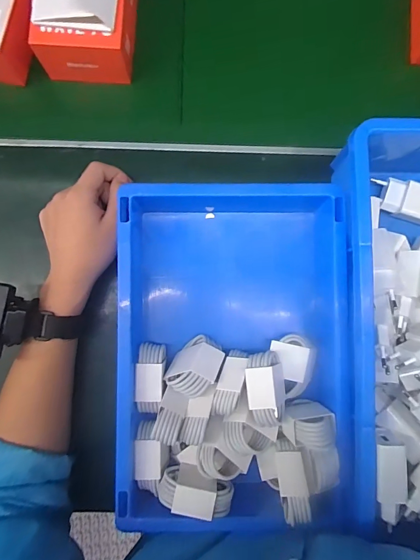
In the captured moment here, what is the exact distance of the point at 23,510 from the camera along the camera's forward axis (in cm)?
31.0

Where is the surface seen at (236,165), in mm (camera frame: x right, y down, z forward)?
(29, -129, 403)

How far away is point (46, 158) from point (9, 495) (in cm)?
32.7

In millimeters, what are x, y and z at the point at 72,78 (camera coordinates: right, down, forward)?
(-154, -226, 402)

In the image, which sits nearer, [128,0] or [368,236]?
[368,236]

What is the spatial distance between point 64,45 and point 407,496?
1.693ft

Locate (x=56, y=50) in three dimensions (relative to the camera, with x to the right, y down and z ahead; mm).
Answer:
(-157, -234, 368)

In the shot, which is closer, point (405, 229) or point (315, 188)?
point (315, 188)

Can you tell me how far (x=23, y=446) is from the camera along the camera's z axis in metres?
0.320

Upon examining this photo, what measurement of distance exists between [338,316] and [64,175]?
0.323 metres

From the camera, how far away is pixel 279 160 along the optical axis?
15.76 inches

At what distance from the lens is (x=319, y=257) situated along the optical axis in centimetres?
37.9

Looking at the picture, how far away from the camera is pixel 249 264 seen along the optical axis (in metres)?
0.390

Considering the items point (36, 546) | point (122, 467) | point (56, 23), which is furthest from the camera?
point (56, 23)

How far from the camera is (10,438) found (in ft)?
1.053

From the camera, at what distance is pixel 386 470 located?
29.1 centimetres

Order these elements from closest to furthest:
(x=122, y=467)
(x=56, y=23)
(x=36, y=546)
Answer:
(x=36, y=546) → (x=122, y=467) → (x=56, y=23)

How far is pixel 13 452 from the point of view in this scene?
317 millimetres

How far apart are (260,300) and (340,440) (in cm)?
15.3

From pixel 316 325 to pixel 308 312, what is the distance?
0.016 meters

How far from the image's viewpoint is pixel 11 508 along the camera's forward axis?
0.304 m

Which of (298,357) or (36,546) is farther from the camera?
(298,357)

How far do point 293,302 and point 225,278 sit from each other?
7.7cm
